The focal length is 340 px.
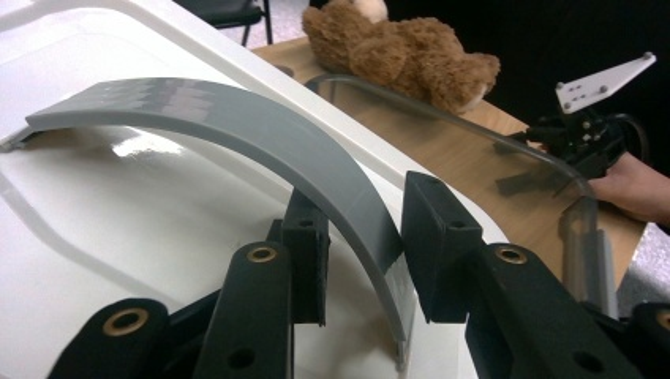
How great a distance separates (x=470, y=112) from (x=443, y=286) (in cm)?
51.7

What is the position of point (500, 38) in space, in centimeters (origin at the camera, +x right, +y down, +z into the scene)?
(55.9, -51.4, 115.6)

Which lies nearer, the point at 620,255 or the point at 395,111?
the point at 395,111

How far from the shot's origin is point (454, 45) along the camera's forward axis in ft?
1.51

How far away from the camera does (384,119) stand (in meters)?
0.32

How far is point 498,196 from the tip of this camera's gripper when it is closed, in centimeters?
24.3

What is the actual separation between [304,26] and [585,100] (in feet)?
1.24

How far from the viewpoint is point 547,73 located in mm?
1113

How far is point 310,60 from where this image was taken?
583 millimetres

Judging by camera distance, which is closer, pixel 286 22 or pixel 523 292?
pixel 523 292

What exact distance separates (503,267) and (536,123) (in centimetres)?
45.5

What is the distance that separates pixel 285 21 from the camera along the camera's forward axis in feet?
6.68

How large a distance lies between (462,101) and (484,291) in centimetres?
37.1

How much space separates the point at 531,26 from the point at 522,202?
1.05 metres

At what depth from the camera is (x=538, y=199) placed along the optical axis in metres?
0.29

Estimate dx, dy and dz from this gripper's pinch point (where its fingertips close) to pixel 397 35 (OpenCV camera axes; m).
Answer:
(0.068, -0.194, 0.314)

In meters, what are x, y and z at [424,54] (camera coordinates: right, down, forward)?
(0.117, -0.178, 0.450)

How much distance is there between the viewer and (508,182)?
0.30 metres

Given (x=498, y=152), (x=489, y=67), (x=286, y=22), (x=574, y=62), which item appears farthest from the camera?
(x=286, y=22)

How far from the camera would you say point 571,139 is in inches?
14.95

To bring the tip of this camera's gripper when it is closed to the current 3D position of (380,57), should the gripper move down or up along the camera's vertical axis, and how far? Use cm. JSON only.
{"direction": "up", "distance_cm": 16.5}

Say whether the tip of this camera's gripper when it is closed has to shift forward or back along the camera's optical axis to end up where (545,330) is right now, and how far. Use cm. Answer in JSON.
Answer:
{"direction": "back", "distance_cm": 5.9}

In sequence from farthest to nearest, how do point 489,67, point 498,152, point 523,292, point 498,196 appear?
point 489,67, point 498,196, point 498,152, point 523,292

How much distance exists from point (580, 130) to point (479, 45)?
992mm

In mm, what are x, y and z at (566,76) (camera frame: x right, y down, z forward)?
(734, -360, 1079)

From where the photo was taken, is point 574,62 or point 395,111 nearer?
point 395,111

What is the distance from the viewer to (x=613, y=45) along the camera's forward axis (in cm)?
96.6
